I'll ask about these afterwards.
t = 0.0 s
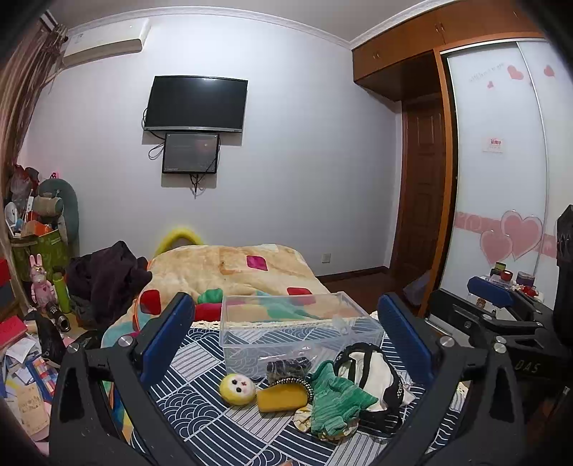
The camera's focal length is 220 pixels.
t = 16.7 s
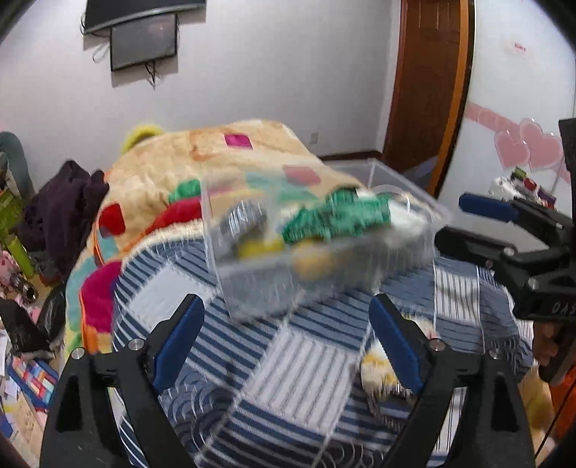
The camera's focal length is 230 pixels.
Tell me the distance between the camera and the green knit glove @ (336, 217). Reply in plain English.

Close to 7.5 inches.

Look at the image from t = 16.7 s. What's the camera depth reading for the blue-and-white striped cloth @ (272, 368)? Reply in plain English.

Its depth is about 6.4 inches.

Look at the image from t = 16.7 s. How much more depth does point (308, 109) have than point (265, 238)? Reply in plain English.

Depth difference is 55.2 inches.

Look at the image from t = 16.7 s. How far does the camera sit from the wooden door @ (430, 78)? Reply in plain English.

Somewhere near 53.7 inches.

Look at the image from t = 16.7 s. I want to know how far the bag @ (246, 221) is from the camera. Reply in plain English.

8.7 inches from the camera.

